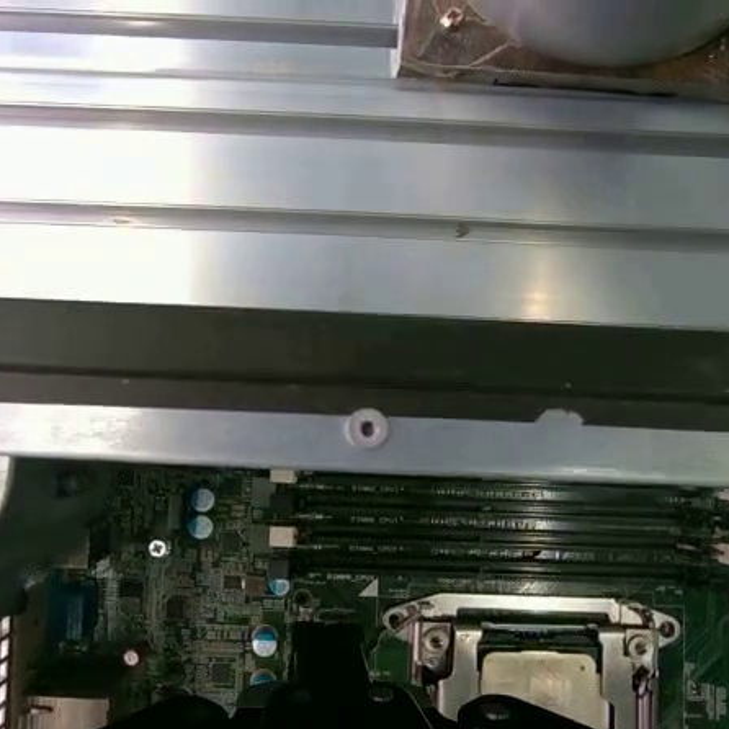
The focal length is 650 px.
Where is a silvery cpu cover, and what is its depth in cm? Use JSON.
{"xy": [523, 618], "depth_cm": 21.9}
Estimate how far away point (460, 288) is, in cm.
25.9
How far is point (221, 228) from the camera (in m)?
0.257
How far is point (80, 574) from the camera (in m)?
0.218
